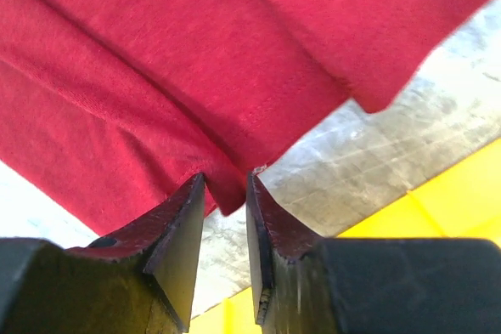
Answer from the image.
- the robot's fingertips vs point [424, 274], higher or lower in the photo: higher
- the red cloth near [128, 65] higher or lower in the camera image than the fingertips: higher
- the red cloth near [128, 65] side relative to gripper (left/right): left
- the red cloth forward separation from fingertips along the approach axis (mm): 45
